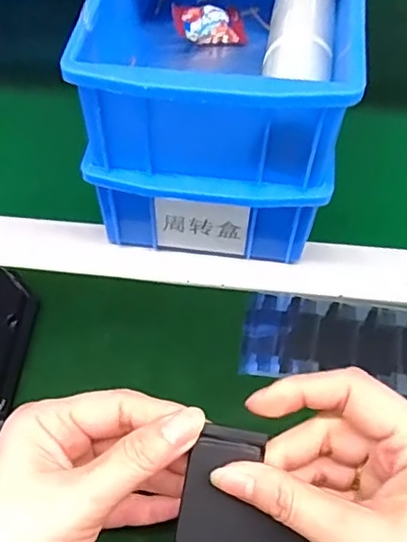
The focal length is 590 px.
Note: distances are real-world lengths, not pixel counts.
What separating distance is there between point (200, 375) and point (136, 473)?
118mm

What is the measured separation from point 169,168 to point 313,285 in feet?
0.368

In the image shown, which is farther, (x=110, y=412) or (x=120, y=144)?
(x=120, y=144)

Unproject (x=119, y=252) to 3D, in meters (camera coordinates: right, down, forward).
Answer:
(-0.053, -0.011, 0.382)

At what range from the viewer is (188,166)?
0.324 m

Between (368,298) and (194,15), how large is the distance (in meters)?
0.199

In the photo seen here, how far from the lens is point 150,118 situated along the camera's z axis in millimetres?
300

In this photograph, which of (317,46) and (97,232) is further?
(97,232)

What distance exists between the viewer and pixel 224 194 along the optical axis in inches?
13.13

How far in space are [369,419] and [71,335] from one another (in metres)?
0.189

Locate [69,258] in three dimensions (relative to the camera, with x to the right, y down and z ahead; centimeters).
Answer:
(-8.5, -0.7, 37.8)

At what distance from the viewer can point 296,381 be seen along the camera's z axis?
234 mm

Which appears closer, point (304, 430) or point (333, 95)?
point (304, 430)

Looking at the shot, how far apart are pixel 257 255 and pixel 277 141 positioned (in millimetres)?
88

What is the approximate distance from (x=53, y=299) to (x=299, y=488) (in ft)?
0.663

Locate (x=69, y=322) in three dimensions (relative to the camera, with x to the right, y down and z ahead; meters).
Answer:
(-0.081, 0.031, 0.353)

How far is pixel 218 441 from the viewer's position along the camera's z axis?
0.238 m

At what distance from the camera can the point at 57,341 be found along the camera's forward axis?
343mm

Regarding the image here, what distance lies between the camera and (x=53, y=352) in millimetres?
338

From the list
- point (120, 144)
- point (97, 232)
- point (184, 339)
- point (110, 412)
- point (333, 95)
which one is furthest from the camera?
point (97, 232)

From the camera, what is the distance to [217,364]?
1.102ft

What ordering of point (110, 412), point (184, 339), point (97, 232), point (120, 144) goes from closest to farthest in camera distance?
point (110, 412) → point (120, 144) → point (184, 339) → point (97, 232)

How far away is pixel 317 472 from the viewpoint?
0.818 ft
